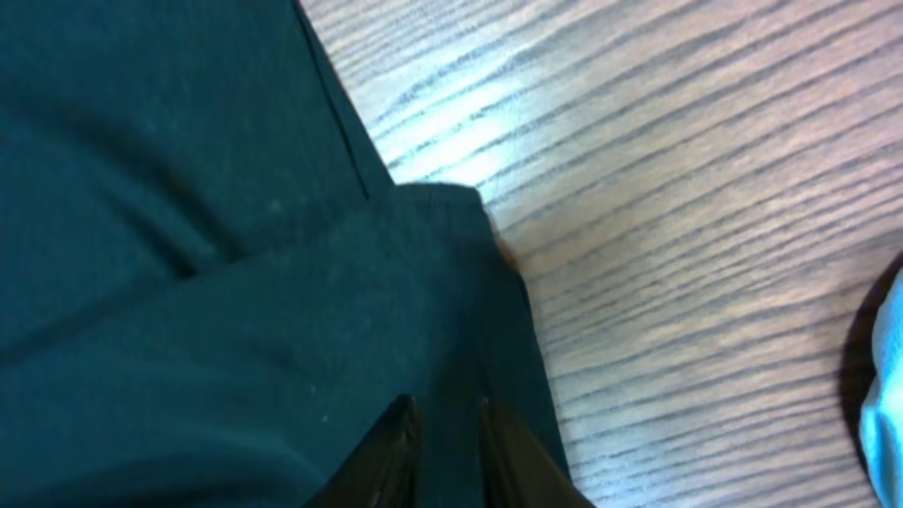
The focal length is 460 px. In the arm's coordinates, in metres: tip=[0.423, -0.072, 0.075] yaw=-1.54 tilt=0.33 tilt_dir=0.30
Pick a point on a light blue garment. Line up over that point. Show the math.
Light blue garment: at (889, 345)
Going straight down, the gripper lands at: (467, 320)
Offset right in the picture ≈ 0.133 m
Offset up in the picture ≈ 0.001 m
Picture right, in the arm's axes = (cos(yaw), sin(yaw)) = (cos(-1.54), sin(-1.54)) = (0.031, -1.000)
Picture up, in the arm's axes = (-sin(yaw), cos(yaw)) = (1.000, 0.031)
Move = offset right · picture right + offset up · picture up = 0.133 · (0.031, -1.000) + 0.001 · (1.000, 0.031) = (0.005, -0.133) m
Goal = tip + move = (0.423, -0.072) + (0.005, -0.133) = (0.428, -0.205) m
Length of the move = √(0.005² + (-0.133)²) = 0.133 m
Lined up already (within 0.02 m)? 0.133 ≥ 0.02, so no
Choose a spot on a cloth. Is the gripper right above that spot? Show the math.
Cloth: at (249, 289)
Going straight down, the gripper lands at: (467, 320)
Offset right in the picture ≈ -0.088 m
Offset up in the picture ≈ 0.010 m
Picture right, in the arm's axes = (cos(yaw), sin(yaw)) = (cos(-1.54), sin(-1.54)) = (0.031, -1.000)
Picture up, in the arm's axes = (-sin(yaw), cos(yaw)) = (1.000, 0.031)
Move = offset right · picture right + offset up · picture up = -0.088 · (0.031, -1.000) + 0.010 · (1.000, 0.031) = (0.007, 0.088) m
Goal = tip + move = (0.423, -0.072) + (0.007, 0.088) = (0.430, 0.016) m
Length of the move = √(0.007² + 0.088²) = 0.088 m
Lined up (within 0.02 m)? 0.088 ≥ 0.02, so no
